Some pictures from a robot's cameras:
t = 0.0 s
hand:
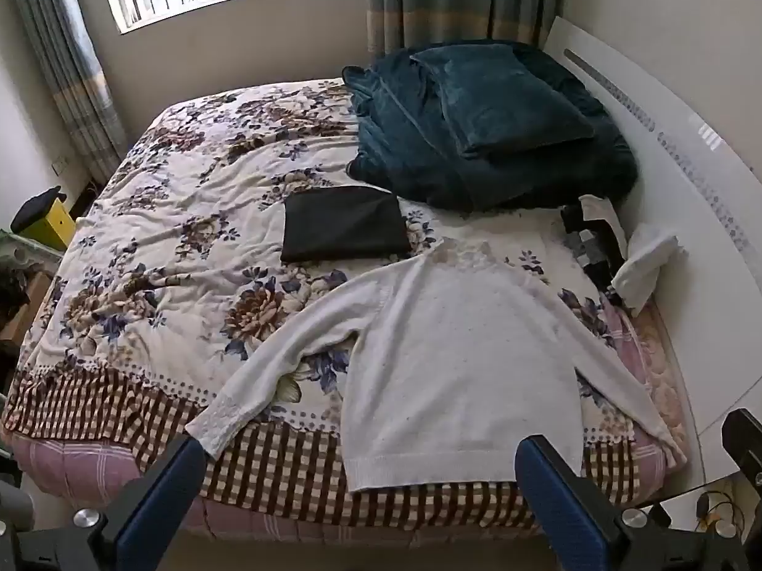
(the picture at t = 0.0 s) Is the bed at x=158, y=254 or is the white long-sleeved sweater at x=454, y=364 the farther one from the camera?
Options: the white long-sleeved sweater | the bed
the bed
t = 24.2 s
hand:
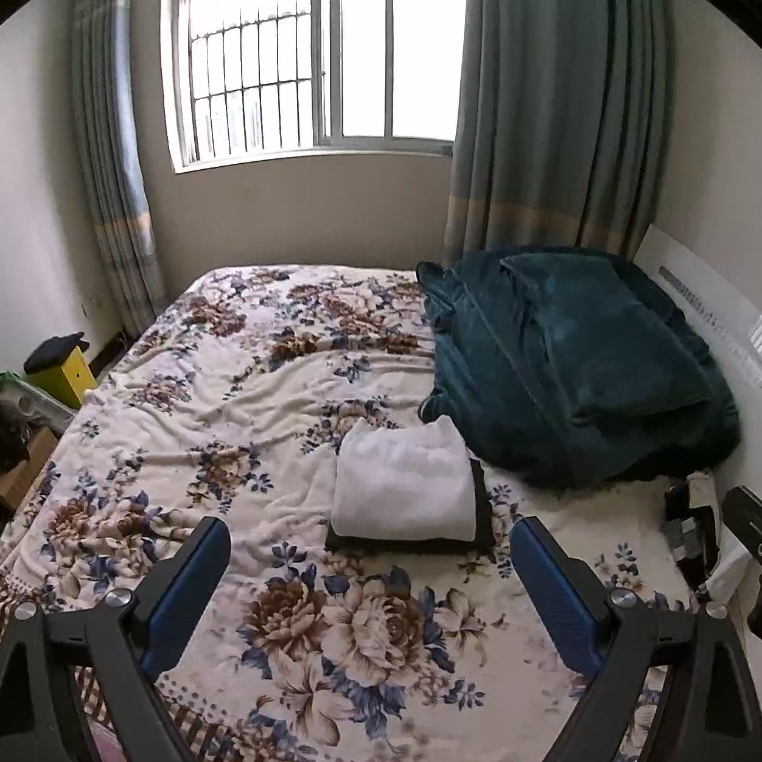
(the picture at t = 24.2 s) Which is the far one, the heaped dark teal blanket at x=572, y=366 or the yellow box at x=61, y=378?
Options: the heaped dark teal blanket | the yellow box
the yellow box
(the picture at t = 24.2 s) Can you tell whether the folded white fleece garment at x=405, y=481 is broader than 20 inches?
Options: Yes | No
No
